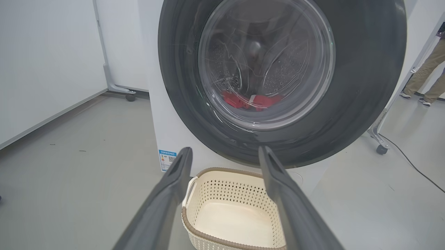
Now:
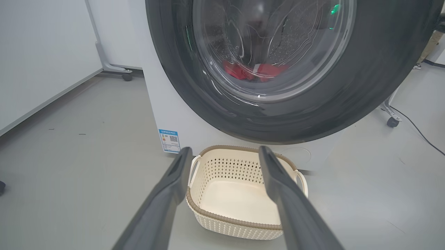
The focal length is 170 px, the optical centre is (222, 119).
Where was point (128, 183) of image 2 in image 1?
[124, 202]
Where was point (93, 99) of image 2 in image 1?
[96, 117]
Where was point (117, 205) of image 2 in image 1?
[112, 224]
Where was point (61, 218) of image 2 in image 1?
[55, 235]
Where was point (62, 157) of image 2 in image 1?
[60, 173]
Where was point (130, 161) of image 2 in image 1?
[128, 180]
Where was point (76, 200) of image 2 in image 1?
[71, 217]
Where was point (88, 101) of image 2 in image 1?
[91, 118]
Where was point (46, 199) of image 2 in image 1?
[41, 215]
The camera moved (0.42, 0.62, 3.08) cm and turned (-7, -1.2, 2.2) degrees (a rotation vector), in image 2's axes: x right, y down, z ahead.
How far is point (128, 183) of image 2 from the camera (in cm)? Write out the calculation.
Match in image 1: (124, 202)
Lens distortion: small
Without the rotation = (124, 202) rotated by (7, 1.2, -2.2) degrees = (136, 180)
Disparity in x = 136 - 128 = 8 px, too small to triangulate
Depth ~ 43.3 cm
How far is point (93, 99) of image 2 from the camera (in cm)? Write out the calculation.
Match in image 1: (96, 117)
Lens distortion: small
Without the rotation = (96, 117) rotated by (7, 1.2, -2.2) degrees = (100, 101)
Disparity in x = 100 - 93 = 7 px, too small to triangulate
Depth ~ 64.4 cm
